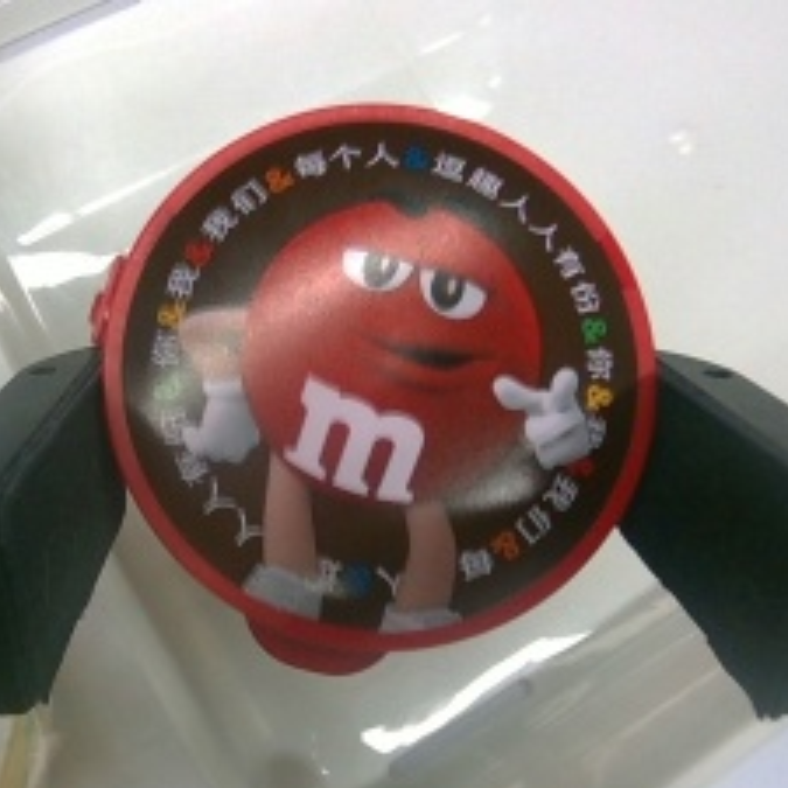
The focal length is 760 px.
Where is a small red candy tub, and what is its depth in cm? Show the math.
Location: (372, 376)
Edge pixels: (184, 182), (576, 574)
Size in the image = sqrt((576 - 184)**2 + (574 - 182)**2) = 554 px
True size ~ 6.6 cm
Distance from the camera = focal length * true size / size in the image = 760 * 6.6 / 554 = 9.1 cm
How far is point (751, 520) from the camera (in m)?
0.079
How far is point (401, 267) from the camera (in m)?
0.091
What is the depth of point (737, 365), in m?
0.178
